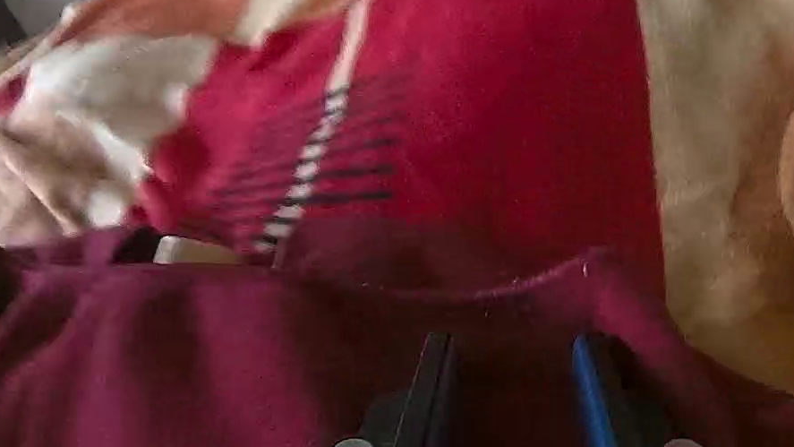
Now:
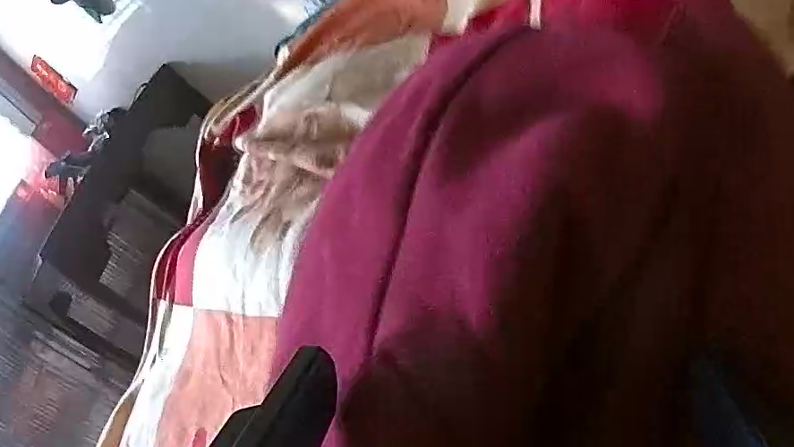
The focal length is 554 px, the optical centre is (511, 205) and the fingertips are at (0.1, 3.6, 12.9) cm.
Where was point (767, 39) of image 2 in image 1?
[701, 230]
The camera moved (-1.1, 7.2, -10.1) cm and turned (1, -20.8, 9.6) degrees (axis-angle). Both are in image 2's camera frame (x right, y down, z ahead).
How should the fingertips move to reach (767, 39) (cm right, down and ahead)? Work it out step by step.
Match in image 1: (701, 230)
Lens distortion: too large to triangulate
Depth by eye ~ 23.1 cm
Right of the camera ~ 12.0 cm
Down from the camera ~ -7.7 cm
Offset = (right, down, depth) - fingertips = (12.0, -7.7, 23.1) - (0.1, 3.6, 12.9) = (11.9, -11.3, 10.2) cm
Would closing now pinch that exact spot? no
